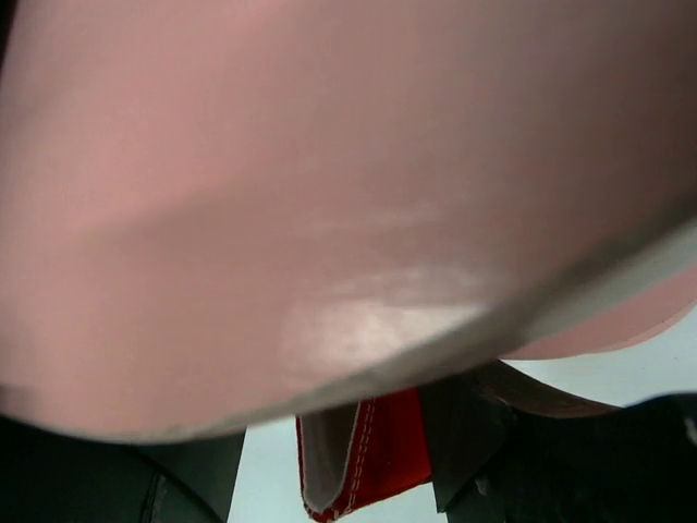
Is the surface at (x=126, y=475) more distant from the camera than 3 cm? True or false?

true

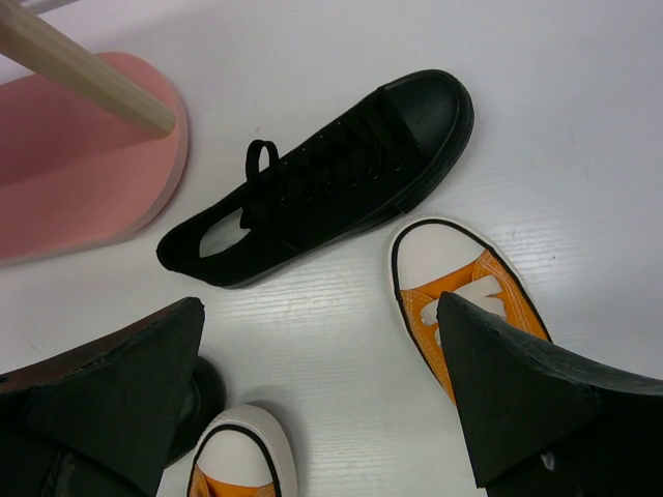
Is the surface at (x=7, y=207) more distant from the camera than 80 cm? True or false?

false

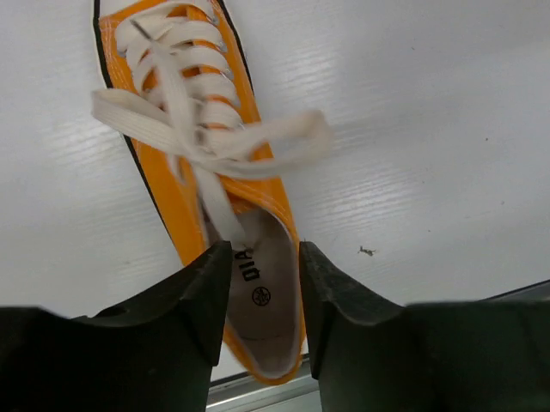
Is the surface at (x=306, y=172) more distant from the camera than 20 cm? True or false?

true

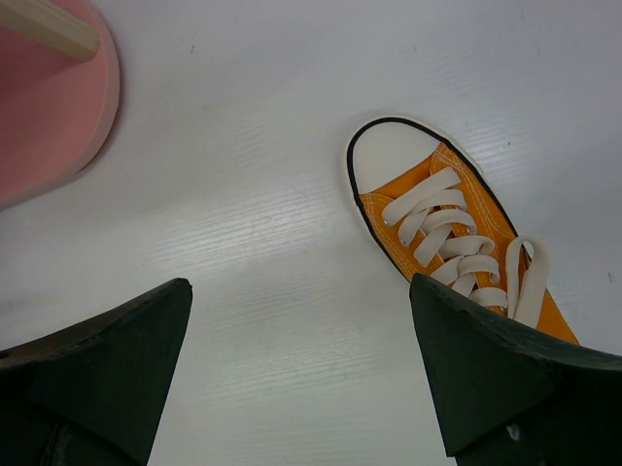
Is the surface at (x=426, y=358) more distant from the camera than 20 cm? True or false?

false

